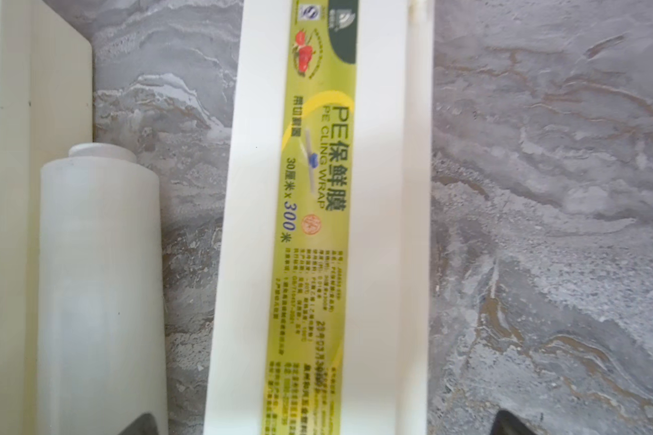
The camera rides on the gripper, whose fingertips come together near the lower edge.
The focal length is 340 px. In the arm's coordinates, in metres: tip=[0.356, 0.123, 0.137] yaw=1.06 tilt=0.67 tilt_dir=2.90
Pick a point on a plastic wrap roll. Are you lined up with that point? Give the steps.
Plastic wrap roll: at (102, 314)
Spot straight below the gripper: (349, 399)
Error right in the picture ≈ -0.147 m
Error up in the picture ≈ 0.028 m
Picture right, in the arm's axes = (cos(yaw), sin(yaw)) = (cos(1.06), sin(1.06)) = (0.489, 0.872)
Picture up, in the arm's axes = (-sin(yaw), cos(yaw)) = (-0.872, 0.489)
Move = error right * picture right + error up * picture up = -0.147 * (0.489, 0.872) + 0.028 * (-0.872, 0.489) = (-0.096, -0.114) m
Target = tip + move = (0.356, 0.123) + (-0.096, -0.114) = (0.260, 0.009) m
Distance to move = sqrt((-0.096)^2 + (-0.114)^2) = 0.149 m
Lined up (within 0.02 m)? 0.149 >= 0.02, so no
